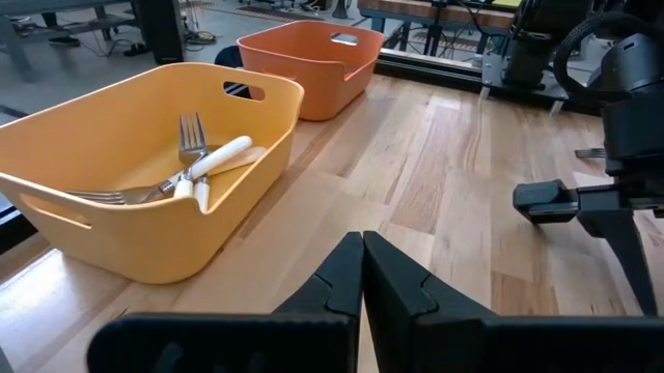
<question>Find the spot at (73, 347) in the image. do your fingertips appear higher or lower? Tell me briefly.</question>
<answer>In the image, the fingertips appear higher than the spot at (73, 347).</answer>
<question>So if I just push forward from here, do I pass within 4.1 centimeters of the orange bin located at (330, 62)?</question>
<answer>nope</answer>
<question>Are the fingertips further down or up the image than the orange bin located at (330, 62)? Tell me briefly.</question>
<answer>The fingertips are further down in the image.</answer>
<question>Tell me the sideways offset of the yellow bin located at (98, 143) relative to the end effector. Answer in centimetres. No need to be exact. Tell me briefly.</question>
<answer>Roughly 20 centimeters left for the yellow bin located at (98, 143).</answer>
